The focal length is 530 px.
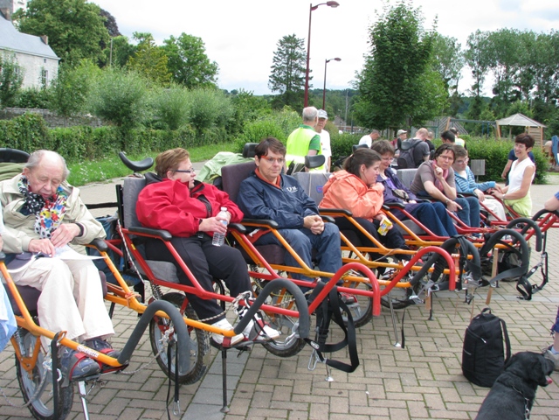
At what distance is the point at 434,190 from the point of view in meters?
6.27

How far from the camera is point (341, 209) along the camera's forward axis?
5004 millimetres

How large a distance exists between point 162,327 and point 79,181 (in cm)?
1212

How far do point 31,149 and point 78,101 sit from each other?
15.4m

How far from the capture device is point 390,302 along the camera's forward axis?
13.5 feet

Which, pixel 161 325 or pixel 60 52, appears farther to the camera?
pixel 60 52

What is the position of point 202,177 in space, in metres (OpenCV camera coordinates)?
(-0.71, -0.30, 4.86)

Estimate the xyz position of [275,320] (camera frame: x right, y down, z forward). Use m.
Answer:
(-0.03, 0.88, 4.25)

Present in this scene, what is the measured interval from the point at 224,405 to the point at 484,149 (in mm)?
19842

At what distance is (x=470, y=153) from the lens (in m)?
21.1

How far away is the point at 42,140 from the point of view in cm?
1759

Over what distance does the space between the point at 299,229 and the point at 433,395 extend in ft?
5.68

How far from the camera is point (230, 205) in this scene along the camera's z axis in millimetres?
4430

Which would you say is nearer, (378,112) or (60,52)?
(378,112)

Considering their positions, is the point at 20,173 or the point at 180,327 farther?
the point at 20,173

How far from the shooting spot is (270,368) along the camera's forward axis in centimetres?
407

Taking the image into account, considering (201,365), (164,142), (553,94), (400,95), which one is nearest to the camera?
(201,365)

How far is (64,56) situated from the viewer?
219ft

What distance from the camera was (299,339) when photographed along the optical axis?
13.1 feet

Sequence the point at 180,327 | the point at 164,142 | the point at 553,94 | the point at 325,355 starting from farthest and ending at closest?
the point at 553,94 > the point at 164,142 > the point at 325,355 > the point at 180,327

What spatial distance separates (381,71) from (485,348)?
16293 mm

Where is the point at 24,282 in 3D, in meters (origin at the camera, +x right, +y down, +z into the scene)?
(-1.54, 0.43, 3.20)

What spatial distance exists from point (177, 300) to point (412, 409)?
1.77 meters
